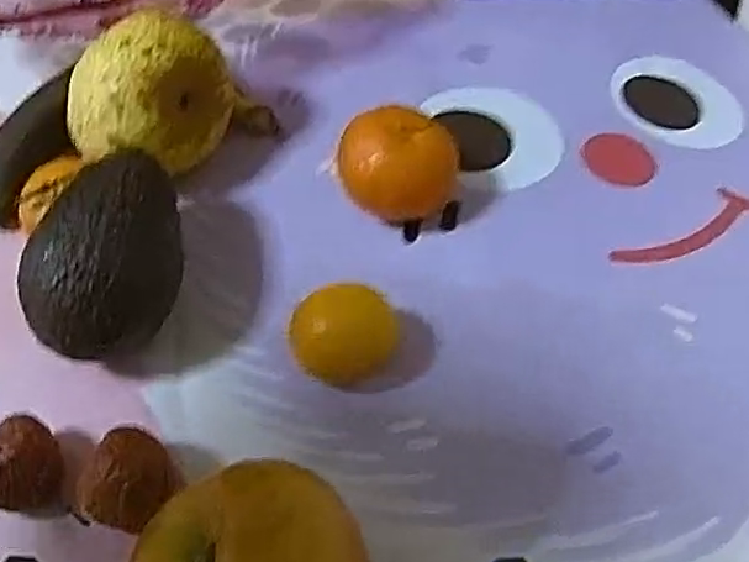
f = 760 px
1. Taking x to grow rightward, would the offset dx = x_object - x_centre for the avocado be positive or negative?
negative
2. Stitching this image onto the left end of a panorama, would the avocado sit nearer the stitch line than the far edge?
no
